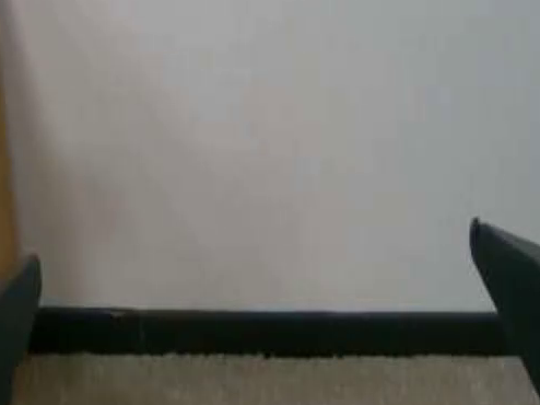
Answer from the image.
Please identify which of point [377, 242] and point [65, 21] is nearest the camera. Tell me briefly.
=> Should be point [65, 21].
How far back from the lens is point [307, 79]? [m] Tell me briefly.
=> The depth is 0.632 m.
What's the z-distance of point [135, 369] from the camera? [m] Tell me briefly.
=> Approximately 0.700 m.
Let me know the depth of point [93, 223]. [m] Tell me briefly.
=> It's about 0.664 m away.
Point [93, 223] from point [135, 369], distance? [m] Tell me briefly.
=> Roughly 0.158 m in a straight line.
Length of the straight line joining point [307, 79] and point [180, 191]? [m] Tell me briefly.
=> Around 0.185 m.
